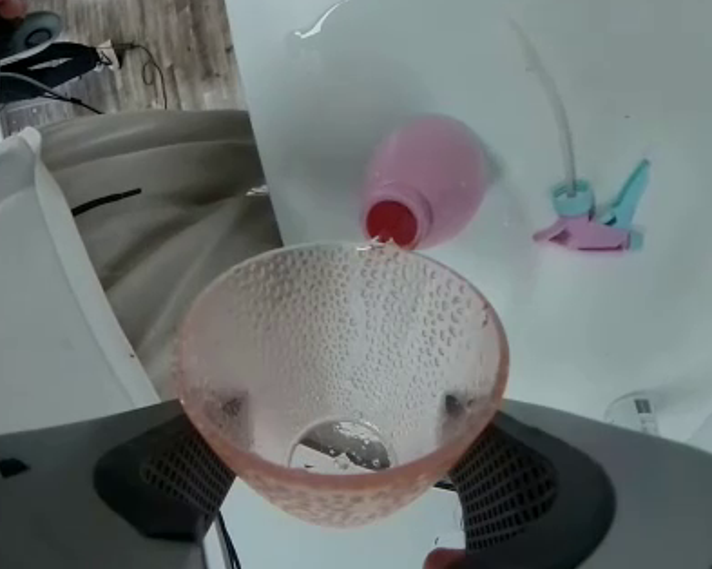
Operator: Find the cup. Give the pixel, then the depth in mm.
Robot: (x=346, y=343), 103mm
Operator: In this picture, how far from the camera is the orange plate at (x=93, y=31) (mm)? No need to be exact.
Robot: I don't see any orange plate in this image.
